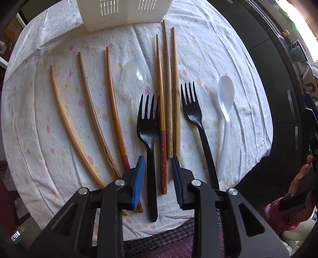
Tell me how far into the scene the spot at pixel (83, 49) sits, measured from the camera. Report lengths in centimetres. Roughly 12.5 cm.
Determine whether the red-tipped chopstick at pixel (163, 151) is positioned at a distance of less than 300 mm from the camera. Yes.
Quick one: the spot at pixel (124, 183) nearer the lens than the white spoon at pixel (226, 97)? Yes.
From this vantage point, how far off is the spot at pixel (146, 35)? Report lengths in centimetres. The depth is 14.5 cm.
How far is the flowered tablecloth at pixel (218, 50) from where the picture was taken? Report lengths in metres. It's 0.178 m away.
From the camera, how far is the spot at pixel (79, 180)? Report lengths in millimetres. 121 mm from the camera.
